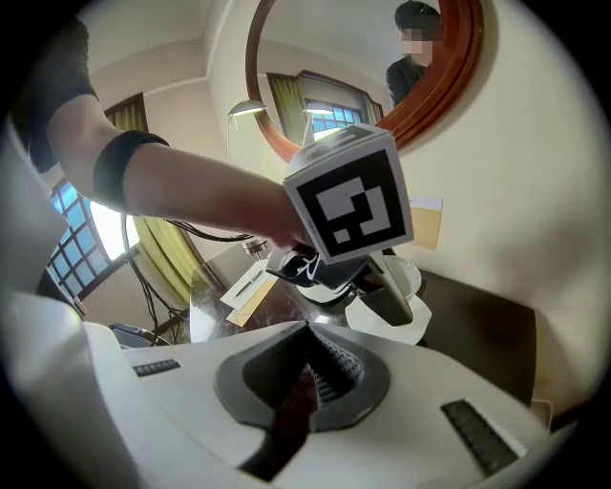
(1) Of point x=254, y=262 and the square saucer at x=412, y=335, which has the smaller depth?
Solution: the square saucer at x=412, y=335
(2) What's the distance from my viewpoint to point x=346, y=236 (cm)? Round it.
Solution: 10 cm
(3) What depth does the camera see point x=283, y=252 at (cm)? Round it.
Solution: 16 cm
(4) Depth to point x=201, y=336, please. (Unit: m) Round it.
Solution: 0.29 m
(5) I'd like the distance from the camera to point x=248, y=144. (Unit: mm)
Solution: 711 mm
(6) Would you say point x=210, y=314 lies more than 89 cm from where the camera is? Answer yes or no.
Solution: no
